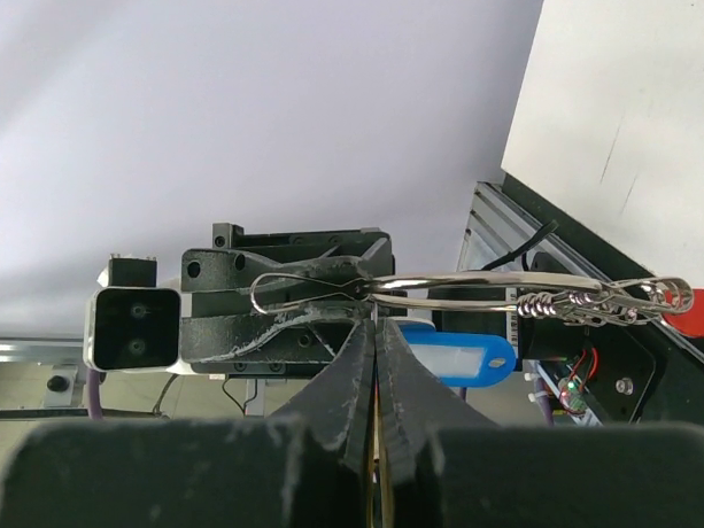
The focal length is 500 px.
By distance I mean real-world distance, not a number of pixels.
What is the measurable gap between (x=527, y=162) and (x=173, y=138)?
16.92 inches

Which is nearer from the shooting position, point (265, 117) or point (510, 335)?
point (510, 335)

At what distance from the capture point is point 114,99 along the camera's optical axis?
59.9 centimetres

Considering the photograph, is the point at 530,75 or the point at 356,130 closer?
the point at 530,75

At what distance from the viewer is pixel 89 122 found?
607 millimetres

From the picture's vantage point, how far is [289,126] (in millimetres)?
637

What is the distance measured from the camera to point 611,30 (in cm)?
42.3

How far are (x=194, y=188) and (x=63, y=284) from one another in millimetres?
229

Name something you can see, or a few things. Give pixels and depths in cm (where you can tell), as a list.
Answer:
- small silver keys (582, 305): 16.9 cm
- blue key (462, 360)
- keyring (445, 284)

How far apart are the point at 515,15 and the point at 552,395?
1.505ft

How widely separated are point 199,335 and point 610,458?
0.221 meters

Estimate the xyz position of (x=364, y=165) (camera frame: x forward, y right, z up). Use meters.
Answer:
(0.673, 0.018, 0.133)

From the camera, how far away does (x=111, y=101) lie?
1.968 ft

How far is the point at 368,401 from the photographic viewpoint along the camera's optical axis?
0.087 meters

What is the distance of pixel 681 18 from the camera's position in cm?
34.5

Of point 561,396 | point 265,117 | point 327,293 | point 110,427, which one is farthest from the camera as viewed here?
point 265,117

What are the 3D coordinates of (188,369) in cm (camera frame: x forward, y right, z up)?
(25.6, -8.2, -5.3)

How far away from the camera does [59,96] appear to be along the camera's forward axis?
59.1cm
